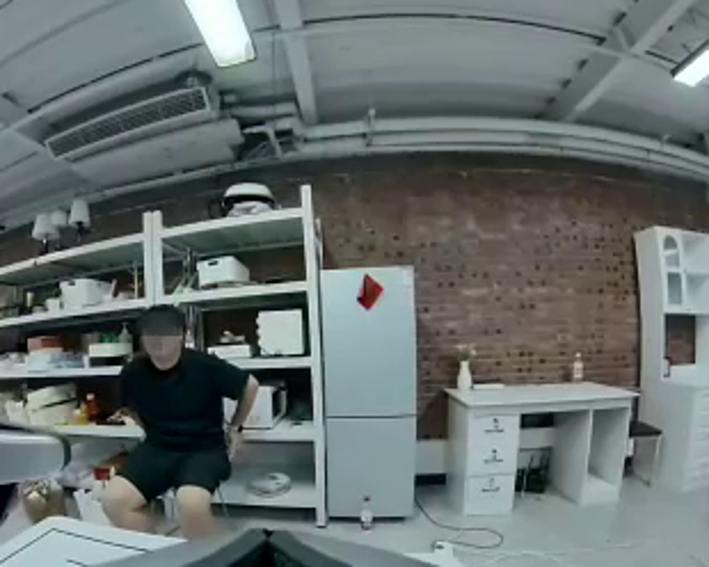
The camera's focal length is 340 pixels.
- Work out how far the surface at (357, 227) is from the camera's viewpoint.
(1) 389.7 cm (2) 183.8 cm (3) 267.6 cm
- (3)
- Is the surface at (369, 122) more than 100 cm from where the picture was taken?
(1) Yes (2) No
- (1)
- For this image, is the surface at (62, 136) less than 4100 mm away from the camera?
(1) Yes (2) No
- (1)
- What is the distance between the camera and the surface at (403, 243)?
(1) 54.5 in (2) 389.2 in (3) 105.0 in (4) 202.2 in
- (3)
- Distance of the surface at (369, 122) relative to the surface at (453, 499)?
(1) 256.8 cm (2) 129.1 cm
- (1)
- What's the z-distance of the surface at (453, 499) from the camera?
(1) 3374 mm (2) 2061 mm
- (2)
